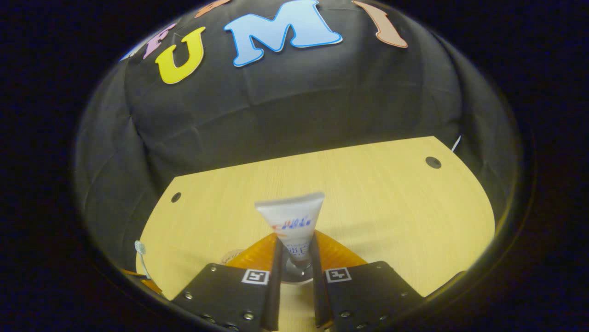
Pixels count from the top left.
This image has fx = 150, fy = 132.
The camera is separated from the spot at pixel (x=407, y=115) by 14 inches.
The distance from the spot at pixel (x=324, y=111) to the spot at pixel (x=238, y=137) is 12 inches.
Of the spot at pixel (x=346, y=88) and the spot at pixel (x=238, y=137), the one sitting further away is the spot at pixel (x=238, y=137).
